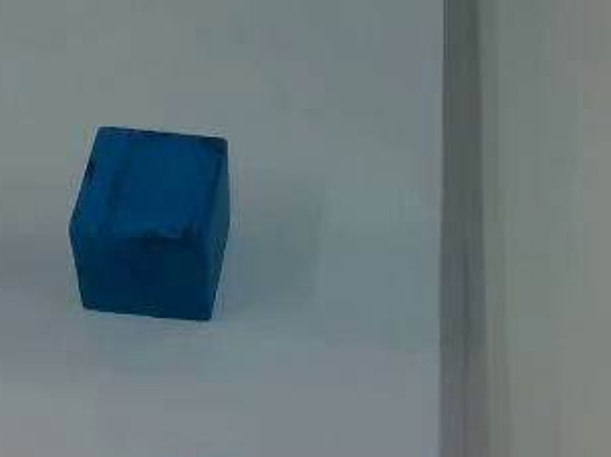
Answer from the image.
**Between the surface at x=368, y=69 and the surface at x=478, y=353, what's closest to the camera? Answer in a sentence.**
The surface at x=478, y=353 is nearer.

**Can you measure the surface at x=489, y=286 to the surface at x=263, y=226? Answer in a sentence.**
I get 92mm.

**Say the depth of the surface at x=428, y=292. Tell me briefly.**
Looks like 469mm.

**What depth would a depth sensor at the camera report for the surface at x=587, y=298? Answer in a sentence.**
The depth is 474mm.

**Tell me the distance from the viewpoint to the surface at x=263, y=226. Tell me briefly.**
Roughly 490mm.

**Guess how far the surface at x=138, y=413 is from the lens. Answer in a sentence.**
That's 433mm.

